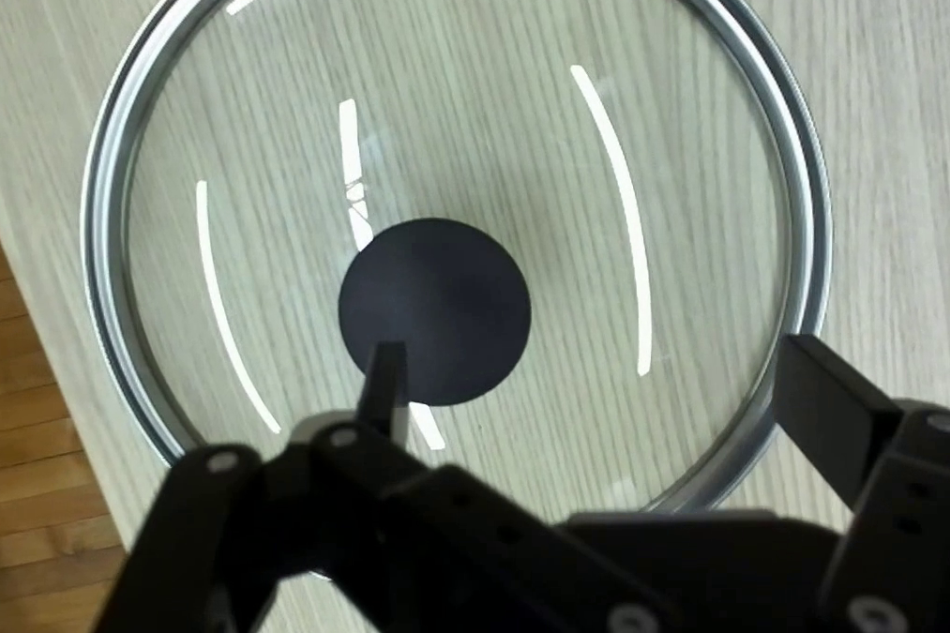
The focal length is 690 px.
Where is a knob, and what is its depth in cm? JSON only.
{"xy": [434, 310], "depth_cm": 20.3}
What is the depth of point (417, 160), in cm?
26.2
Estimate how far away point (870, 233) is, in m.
0.26
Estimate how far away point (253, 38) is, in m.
0.26
